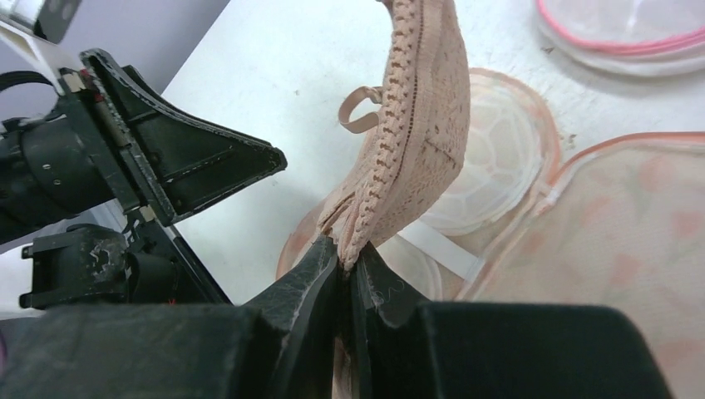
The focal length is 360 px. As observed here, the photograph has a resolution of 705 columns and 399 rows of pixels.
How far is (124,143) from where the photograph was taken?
8.09 inches

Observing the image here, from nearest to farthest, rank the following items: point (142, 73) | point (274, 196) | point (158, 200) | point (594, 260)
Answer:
point (158, 200), point (594, 260), point (274, 196), point (142, 73)

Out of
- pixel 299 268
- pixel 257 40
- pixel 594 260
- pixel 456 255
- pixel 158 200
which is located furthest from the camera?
pixel 257 40

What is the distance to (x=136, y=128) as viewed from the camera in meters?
0.20

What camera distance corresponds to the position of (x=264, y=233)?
426mm

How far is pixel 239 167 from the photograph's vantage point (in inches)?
9.14

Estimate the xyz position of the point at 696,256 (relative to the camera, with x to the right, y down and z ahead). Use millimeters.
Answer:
(231, 38, 237)

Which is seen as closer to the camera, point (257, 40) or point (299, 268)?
point (299, 268)

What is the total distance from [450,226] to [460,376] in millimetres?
299

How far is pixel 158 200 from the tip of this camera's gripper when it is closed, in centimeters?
12.4

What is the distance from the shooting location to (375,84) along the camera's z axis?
41.5 cm

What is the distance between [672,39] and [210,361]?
0.37 meters

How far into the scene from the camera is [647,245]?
10.02 inches

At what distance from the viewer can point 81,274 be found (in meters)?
0.33

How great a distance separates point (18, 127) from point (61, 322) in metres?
0.25

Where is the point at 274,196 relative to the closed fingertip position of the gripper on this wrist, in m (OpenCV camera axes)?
(-0.087, -0.021, 0.284)

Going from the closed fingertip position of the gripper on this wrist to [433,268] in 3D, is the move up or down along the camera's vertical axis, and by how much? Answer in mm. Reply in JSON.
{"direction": "down", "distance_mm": 43}

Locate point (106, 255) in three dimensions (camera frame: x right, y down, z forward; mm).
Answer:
(-241, 56, 354)

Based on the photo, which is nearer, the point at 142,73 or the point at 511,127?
the point at 511,127

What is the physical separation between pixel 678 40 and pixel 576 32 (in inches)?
2.65

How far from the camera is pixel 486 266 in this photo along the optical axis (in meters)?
0.30

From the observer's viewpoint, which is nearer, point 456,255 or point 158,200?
point 158,200

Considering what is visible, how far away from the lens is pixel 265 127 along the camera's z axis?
1.524 ft

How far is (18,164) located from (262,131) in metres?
0.28

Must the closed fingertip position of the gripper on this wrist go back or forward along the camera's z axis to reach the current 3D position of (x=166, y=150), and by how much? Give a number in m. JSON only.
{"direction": "forward", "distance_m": 0.062}

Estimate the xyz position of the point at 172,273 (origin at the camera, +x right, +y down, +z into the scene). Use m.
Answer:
(-0.218, 0.092, 0.441)

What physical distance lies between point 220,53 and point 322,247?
1.667 feet
